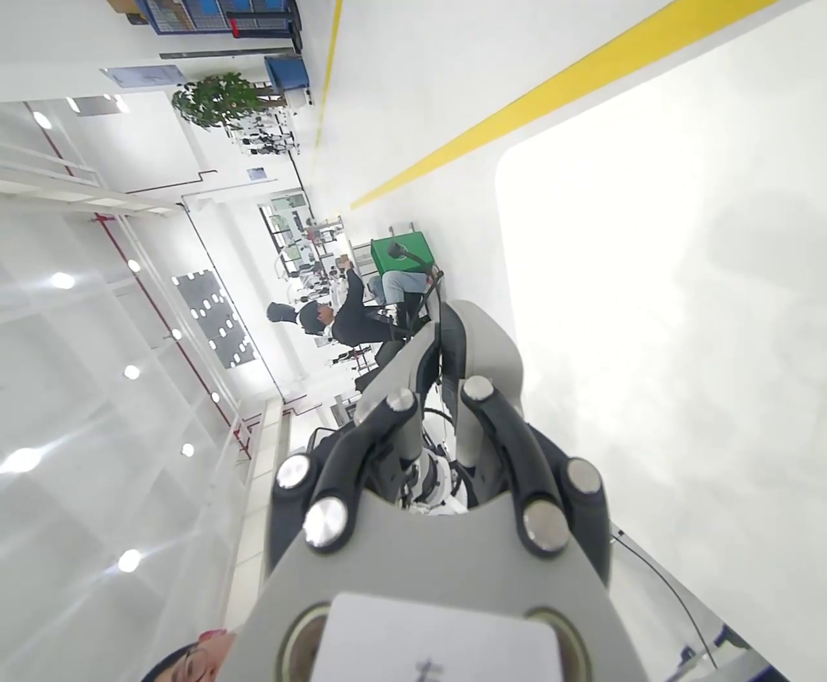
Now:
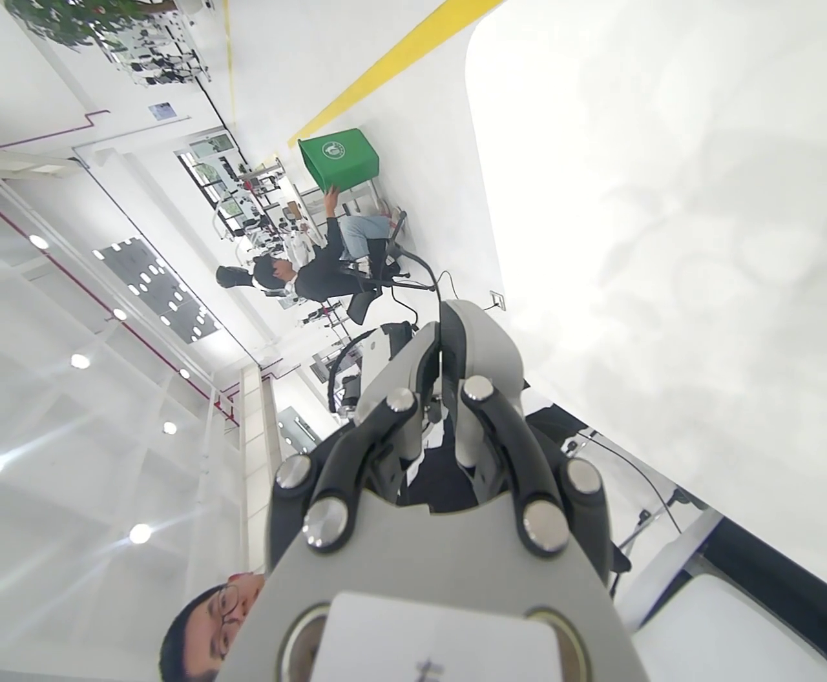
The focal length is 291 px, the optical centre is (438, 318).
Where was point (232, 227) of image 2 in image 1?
[290, 269]
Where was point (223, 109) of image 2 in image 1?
[304, 175]
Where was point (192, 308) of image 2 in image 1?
[238, 336]
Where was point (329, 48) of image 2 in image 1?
[398, 139]
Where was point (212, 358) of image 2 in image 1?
[243, 386]
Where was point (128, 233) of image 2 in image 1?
[204, 265]
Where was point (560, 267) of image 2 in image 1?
[575, 341]
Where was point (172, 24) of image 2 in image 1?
[280, 113]
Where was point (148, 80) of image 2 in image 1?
[252, 151]
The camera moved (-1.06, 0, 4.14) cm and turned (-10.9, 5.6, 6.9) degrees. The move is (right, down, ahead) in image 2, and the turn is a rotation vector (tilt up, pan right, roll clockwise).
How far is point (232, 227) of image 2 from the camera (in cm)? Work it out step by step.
Same point in image 1: (290, 269)
Lens distortion: small
Without the rotation = (290, 269) rotated by (10.9, -5.6, -6.9) degrees = (235, 227)
Disparity in x = 235 - 232 = 3 px, too small to triangulate
Estimated depth ≈ 570.4 cm
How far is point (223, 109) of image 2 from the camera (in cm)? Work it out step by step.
Same point in image 1: (304, 175)
Lens distortion: small
Without the rotation = (304, 175) rotated by (10.9, -5.6, -6.9) degrees = (225, 110)
Disparity in x = 225 - 223 = 2 px, too small to triangulate
Estimated depth ≈ 535.1 cm
